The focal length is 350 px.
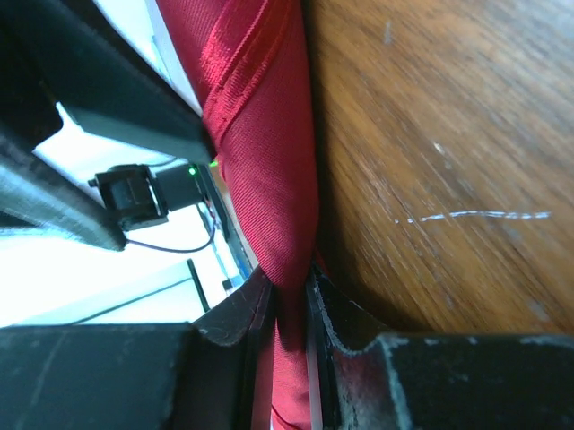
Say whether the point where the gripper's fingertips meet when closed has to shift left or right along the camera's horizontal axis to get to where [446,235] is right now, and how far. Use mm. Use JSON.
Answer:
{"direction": "right", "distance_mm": 30}

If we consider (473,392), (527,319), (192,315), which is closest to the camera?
(473,392)

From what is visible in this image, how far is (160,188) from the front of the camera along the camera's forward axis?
49.2cm

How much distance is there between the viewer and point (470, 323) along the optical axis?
0.07m

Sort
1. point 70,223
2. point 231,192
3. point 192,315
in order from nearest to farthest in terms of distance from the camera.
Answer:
point 70,223 < point 231,192 < point 192,315

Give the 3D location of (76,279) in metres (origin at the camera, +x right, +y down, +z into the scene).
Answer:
(-1.281, 0.344, 2.056)

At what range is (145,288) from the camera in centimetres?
244.8

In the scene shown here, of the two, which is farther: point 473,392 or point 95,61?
point 95,61

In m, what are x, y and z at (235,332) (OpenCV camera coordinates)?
(-0.012, 0.023, 0.072)

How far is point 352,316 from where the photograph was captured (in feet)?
0.27

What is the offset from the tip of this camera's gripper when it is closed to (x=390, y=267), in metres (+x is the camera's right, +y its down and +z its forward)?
(0.026, -0.006, -0.058)

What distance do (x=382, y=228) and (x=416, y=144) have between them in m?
0.03

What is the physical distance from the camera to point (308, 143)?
96 millimetres

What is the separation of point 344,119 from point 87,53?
2.88 inches

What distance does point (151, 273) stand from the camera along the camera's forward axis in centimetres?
240.1

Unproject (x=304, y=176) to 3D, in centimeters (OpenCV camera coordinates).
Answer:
(0.3, -1.2, 9.8)

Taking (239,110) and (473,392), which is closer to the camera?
(473,392)

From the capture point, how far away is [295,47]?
0.08m

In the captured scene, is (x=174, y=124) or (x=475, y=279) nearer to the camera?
(x=475, y=279)

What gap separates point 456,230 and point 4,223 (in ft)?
0.37

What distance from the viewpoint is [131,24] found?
58.0cm

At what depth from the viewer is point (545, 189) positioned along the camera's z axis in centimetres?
4.4

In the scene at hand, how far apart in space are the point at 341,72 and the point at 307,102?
0.01 metres

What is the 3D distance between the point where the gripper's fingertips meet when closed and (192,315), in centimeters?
258.4

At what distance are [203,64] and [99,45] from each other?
31 millimetres

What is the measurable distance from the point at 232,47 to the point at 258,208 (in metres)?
0.04

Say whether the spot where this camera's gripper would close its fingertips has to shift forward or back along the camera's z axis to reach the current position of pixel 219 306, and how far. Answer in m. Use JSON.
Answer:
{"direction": "back", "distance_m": 0.058}
